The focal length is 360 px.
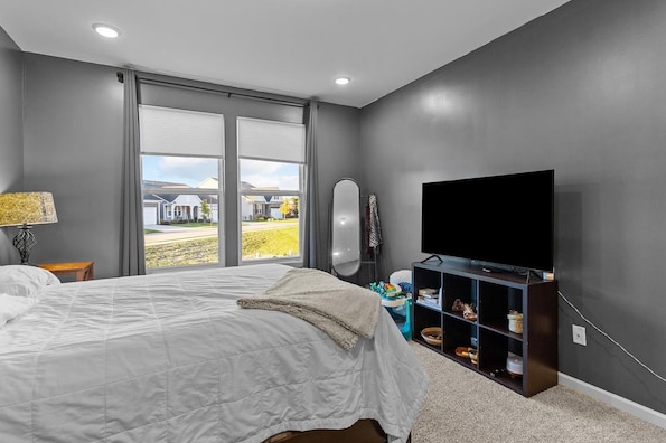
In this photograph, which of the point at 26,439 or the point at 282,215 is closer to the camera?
the point at 26,439

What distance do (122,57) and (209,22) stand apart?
1109 millimetres

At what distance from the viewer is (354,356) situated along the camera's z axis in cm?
158

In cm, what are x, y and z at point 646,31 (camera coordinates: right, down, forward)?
(182, -110, 210)

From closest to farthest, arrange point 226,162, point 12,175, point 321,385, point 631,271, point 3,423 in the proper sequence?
point 3,423, point 321,385, point 631,271, point 12,175, point 226,162

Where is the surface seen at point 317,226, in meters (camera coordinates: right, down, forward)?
(-0.19, 0.06, 4.29)

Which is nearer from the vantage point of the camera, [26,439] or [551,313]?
[26,439]

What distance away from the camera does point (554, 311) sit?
8.28 ft

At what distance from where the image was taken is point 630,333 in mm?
2191

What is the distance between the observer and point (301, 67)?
344cm

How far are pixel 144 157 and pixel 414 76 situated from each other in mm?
2904

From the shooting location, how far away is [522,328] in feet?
8.12

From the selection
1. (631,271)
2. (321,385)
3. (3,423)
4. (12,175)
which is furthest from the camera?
(12,175)

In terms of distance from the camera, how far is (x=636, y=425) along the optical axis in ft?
6.75

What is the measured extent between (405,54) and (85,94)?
298cm

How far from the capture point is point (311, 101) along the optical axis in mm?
4322

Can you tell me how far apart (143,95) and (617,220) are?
13.3ft

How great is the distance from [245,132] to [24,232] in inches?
88.0

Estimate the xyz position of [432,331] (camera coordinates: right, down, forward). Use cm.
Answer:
(92, 102, 331)

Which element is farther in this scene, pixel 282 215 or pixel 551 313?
pixel 282 215

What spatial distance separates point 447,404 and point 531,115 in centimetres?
216

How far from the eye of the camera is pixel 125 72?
3.32m

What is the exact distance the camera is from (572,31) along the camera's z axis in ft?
8.05
